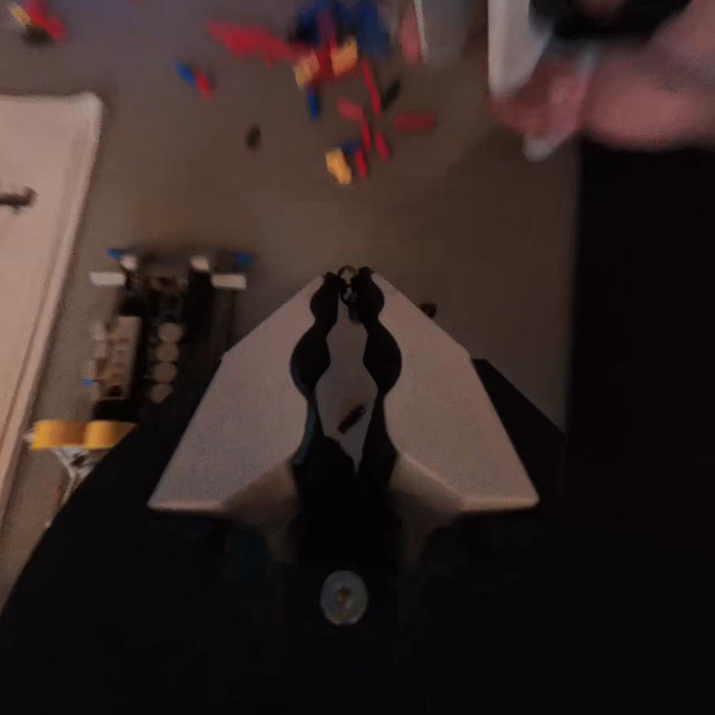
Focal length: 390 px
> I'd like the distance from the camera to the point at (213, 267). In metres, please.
0.185
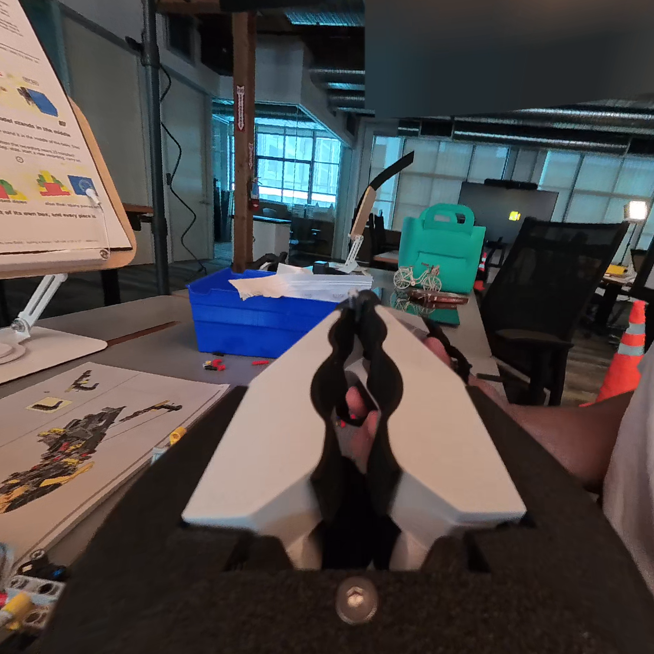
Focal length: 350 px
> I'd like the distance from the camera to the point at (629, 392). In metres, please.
0.322
